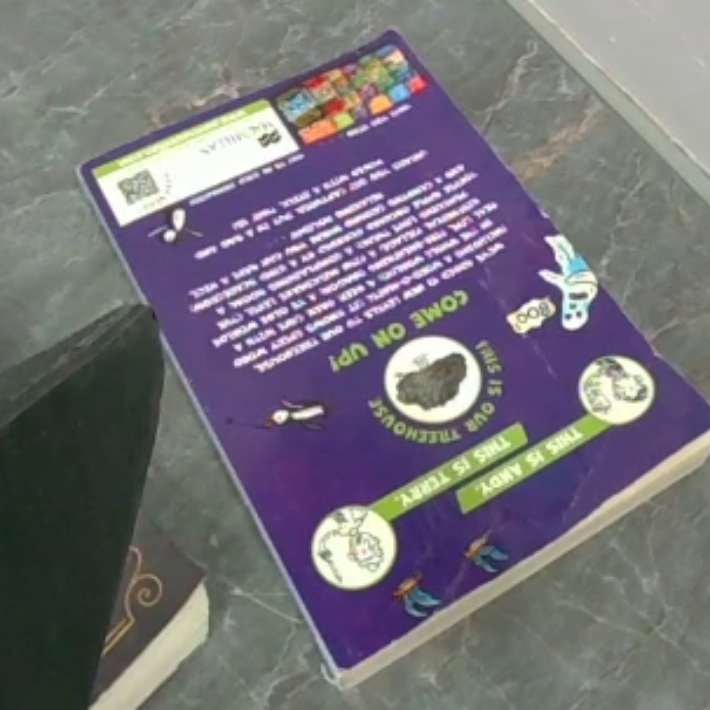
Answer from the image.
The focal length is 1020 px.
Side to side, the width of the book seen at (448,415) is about 5 inches.
